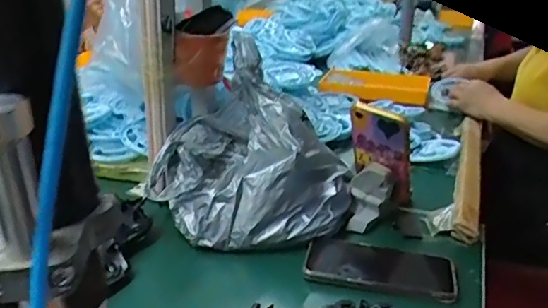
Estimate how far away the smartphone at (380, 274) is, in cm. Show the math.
Edges: (305, 257), (457, 282)
Physical size across the line of sight ≈ 16.9 cm
Size in pixels = √((457 - 305)² + (282 - 257)²) = 154 px
Focal length ≈ 540 px
Distance = focal length · physical size / size in pixels = 540 · 16.9 / 154 = 59.3 cm
